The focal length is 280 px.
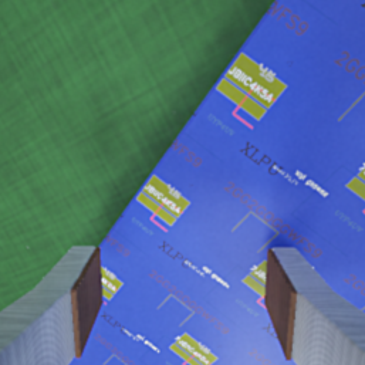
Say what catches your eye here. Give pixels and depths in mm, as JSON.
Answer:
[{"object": "book", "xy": [347, 179], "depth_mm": 93}]

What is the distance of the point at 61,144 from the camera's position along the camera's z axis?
12.8cm

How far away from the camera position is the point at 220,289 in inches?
4.81

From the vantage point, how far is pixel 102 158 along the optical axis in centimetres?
12.6

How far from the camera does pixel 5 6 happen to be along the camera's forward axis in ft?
0.360

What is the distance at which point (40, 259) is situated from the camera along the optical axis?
159 mm

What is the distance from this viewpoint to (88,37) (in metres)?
0.106

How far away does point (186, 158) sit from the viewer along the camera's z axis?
10.4 centimetres
